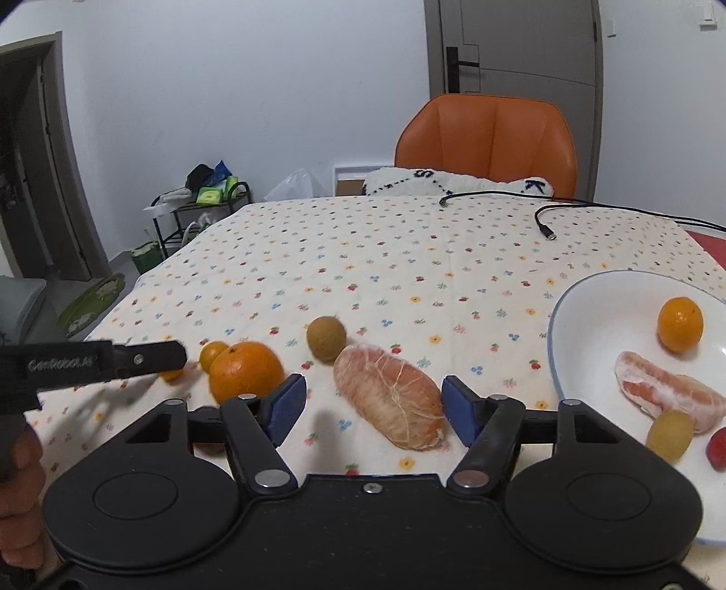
Question: Is the peeled pomelo chunk more than 50 millimeters in width? (Y/N)
Answer: N.

Question: Tell me the move, in the camera's own directions (left/right, up/down, forward/back), that brings the dull brown round fruit at x=325, y=337 to where the peeled pomelo chunk at x=389, y=395 is. Report lengths in millimetres. No need to be exact. Use signs: + is right and down and forward.
Answer: [37, 24, -39]

